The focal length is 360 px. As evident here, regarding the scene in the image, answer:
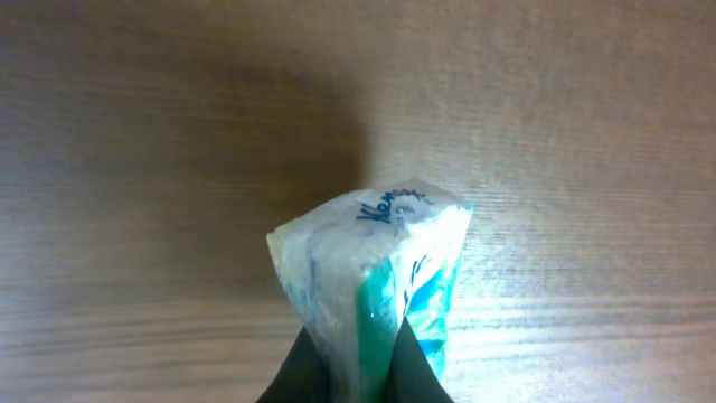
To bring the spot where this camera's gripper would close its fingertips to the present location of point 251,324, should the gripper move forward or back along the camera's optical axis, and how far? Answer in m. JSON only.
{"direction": "forward", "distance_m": 0.034}

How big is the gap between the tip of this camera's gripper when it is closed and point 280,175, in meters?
0.051

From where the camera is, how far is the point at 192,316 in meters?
0.121

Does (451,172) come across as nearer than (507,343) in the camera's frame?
Yes

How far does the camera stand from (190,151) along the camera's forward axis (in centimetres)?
10.2

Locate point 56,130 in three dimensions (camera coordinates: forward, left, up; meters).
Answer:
(0.092, 0.077, 0.018)

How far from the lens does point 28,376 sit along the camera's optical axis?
0.115 metres

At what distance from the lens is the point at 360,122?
0.365 feet

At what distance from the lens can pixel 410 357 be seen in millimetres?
67

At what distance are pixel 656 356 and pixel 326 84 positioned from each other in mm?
236

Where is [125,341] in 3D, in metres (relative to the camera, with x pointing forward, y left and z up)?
(0.119, 0.076, -0.047)

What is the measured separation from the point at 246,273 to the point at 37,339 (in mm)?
66

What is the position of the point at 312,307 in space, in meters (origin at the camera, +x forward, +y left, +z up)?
(0.070, 0.008, -0.021)

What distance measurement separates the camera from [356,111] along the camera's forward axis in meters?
0.110

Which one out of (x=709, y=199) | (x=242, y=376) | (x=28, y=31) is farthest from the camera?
(x=709, y=199)

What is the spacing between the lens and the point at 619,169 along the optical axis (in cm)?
14.4

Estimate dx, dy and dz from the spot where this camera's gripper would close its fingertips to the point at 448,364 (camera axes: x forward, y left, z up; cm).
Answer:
(6.7, -4.2, -3.9)

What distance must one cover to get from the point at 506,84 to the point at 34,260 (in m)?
0.152

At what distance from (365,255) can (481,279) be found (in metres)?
0.097

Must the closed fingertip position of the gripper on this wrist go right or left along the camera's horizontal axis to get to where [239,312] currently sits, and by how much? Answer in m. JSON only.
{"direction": "left", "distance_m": 0.040}

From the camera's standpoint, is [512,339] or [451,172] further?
[512,339]

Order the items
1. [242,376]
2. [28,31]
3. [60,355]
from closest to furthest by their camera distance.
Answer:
[28,31]
[60,355]
[242,376]

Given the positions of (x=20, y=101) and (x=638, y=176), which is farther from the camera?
(x=638, y=176)

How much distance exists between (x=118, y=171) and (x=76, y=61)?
0.094ft

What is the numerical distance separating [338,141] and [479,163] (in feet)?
0.169

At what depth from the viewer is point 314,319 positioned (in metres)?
0.069

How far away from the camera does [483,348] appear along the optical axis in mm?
163
